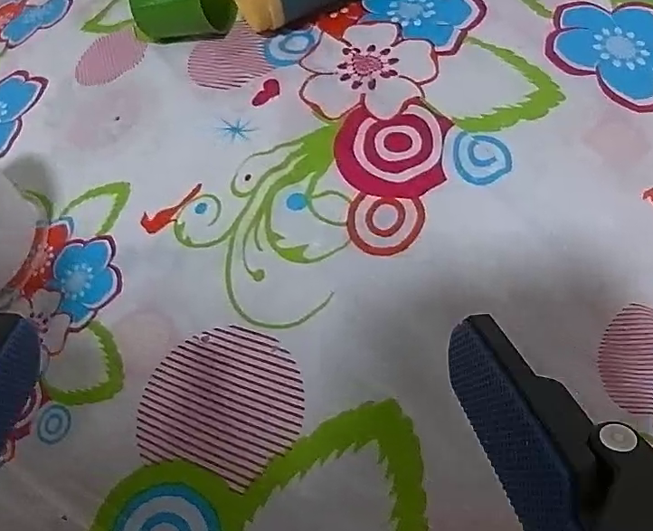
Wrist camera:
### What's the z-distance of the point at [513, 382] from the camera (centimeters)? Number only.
9.5

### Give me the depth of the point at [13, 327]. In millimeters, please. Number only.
99

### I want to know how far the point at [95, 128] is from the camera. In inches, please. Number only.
10.6

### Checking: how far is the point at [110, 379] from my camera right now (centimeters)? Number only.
19.2

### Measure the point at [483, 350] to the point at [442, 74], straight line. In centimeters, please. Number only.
17.0

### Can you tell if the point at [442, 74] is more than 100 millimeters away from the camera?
Yes

